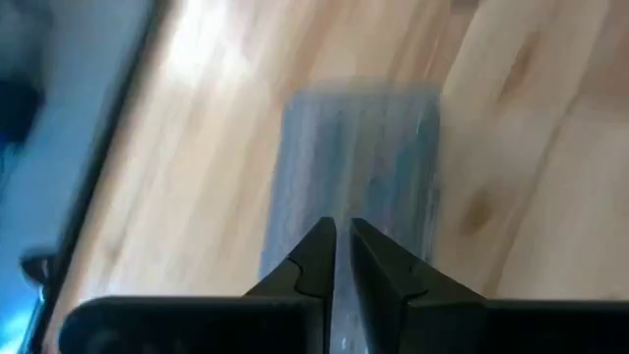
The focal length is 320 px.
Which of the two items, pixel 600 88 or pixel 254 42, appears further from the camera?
pixel 254 42

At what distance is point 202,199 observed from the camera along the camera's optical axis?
369mm

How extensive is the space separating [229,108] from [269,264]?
0.584 ft

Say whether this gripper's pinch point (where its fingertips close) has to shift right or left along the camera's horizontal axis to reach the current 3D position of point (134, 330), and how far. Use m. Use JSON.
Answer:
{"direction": "left", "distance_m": 0.031}

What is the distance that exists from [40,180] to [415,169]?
53.5 cm

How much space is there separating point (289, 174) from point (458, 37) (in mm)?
186

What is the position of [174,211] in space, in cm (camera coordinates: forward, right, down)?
(38.9, -17.5, 3.9)

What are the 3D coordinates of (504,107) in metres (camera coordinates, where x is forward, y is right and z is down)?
(0.236, 0.140, -0.054)

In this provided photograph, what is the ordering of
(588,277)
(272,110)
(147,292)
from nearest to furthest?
(588,277), (272,110), (147,292)

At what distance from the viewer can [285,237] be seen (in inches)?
12.15

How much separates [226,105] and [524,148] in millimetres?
294

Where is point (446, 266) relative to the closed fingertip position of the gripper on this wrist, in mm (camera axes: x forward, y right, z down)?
(137, 91, 48)

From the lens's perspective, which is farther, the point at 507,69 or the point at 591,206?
the point at 507,69

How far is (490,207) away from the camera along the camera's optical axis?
23.5 centimetres

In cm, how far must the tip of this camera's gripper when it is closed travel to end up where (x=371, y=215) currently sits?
16.6

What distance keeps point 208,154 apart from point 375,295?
327mm

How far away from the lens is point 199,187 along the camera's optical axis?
0.373 m

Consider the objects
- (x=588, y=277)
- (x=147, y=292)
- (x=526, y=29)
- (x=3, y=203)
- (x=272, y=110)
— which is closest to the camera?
(x=588, y=277)

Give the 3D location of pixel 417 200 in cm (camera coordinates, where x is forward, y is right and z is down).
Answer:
(25.8, 8.1, 1.6)

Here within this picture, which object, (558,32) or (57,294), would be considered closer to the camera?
(558,32)

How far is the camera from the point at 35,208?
0.471 metres

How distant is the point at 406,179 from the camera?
262mm

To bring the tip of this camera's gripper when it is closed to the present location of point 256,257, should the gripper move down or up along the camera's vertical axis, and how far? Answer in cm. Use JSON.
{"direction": "down", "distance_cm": 6.1}

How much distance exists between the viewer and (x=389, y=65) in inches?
10.94

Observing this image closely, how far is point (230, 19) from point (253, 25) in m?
0.036

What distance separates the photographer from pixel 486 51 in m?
0.244

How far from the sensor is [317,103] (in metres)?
0.303
